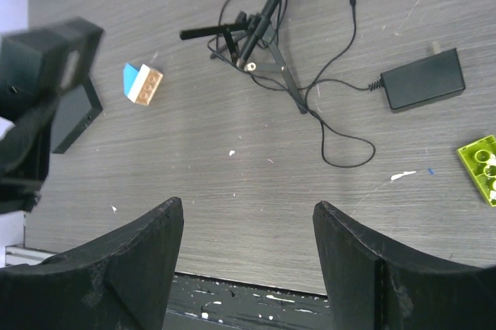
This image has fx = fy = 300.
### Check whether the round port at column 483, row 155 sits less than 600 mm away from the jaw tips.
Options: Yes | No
Yes

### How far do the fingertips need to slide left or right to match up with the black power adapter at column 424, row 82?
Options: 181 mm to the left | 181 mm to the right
181 mm to the right

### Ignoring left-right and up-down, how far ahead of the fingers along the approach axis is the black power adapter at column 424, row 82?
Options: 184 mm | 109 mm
184 mm

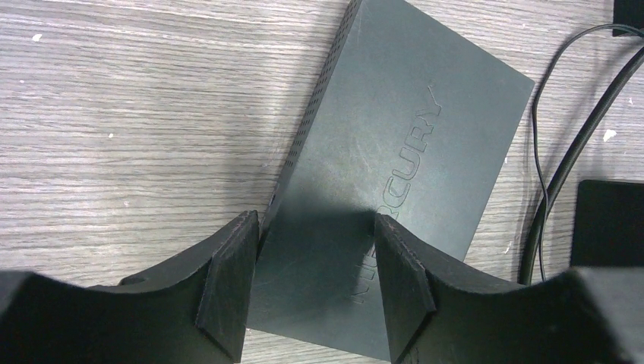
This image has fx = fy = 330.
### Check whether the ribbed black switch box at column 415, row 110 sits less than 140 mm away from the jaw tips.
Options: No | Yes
Yes

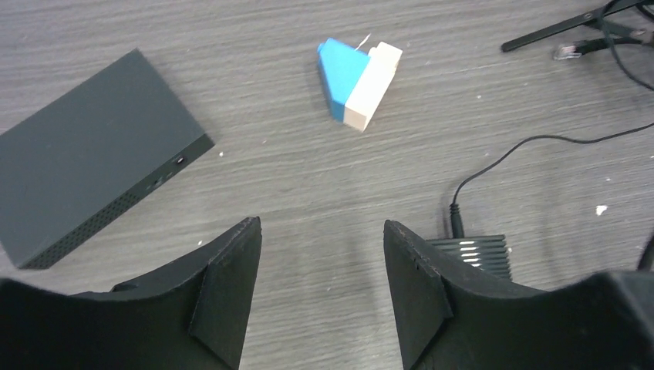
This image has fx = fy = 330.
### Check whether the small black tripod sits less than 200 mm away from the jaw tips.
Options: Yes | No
No

